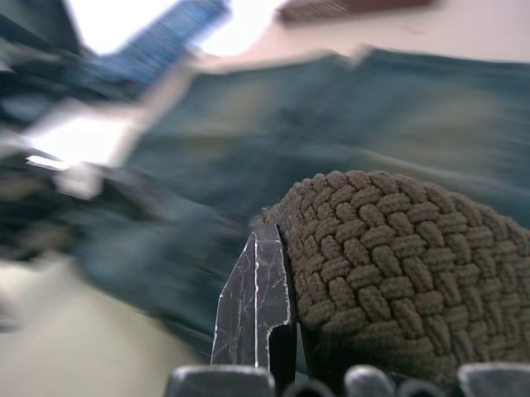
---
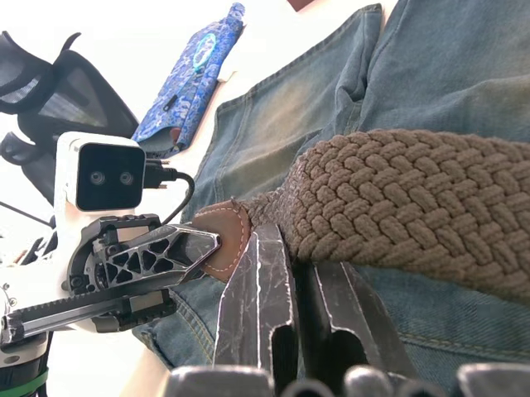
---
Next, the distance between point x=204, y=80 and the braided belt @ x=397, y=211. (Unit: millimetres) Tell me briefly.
It's about 576 mm.
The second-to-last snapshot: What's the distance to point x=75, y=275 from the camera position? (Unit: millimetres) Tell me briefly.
Somewhere near 326 mm.
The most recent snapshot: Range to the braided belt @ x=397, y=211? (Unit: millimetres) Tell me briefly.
It's about 66 mm away.
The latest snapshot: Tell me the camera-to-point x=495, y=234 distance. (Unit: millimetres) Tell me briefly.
Close to 61 mm.
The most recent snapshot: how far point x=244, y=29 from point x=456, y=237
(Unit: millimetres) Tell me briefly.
Approximately 690 mm.
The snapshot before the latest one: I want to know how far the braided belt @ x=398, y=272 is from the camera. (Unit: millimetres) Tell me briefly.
Estimated at 62 mm.
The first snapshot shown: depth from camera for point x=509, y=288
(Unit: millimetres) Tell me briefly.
It's roughly 62 mm from the lens.
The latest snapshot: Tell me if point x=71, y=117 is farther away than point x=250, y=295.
yes
